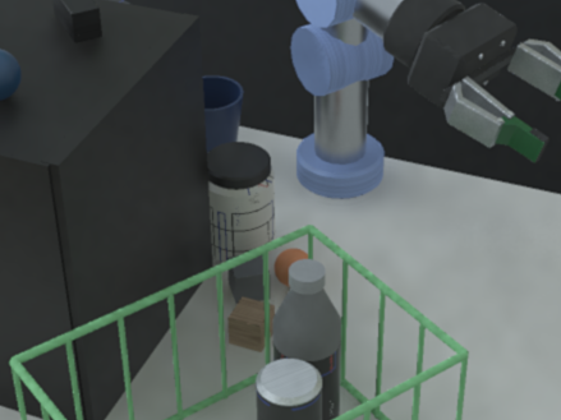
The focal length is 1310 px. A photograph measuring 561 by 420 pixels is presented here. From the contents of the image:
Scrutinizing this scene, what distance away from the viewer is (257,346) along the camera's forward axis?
1263 mm

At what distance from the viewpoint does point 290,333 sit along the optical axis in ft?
3.565

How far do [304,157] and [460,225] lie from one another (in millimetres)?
189

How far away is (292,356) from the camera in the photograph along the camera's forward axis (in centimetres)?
109.7

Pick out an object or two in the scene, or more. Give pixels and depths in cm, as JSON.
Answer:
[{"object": "block", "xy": [247, 280], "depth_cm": 130.8}]

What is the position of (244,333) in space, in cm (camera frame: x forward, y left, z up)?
(126.0, 3.4, -11.9)

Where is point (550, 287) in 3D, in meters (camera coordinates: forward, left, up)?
(1.341, -0.273, -0.079)

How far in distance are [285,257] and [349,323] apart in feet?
0.308

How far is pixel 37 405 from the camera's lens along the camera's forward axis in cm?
118.8

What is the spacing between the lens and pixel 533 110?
5.879ft

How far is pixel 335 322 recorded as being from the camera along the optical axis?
1.095 meters

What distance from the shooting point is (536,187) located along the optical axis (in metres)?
1.860

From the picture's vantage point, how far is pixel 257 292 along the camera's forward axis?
4.334 ft
